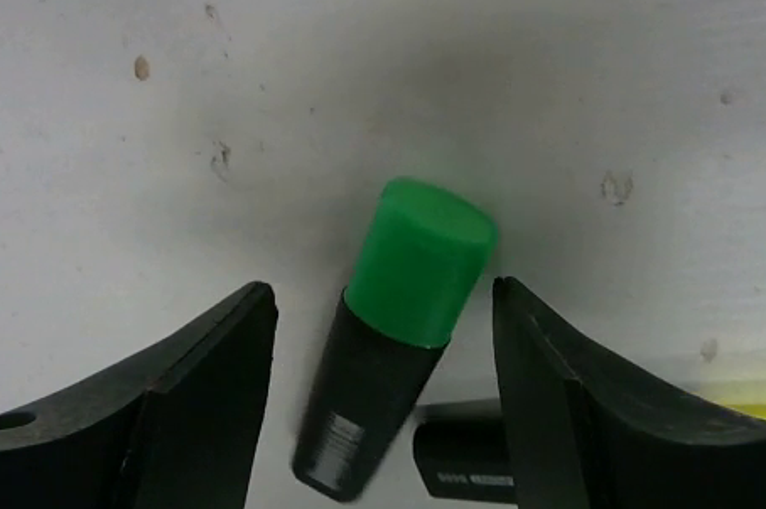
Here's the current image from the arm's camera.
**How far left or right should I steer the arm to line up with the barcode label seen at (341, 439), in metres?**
left by 0.011

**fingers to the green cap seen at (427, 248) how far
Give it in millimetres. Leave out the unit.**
23

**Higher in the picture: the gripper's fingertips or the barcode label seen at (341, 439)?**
the gripper's fingertips

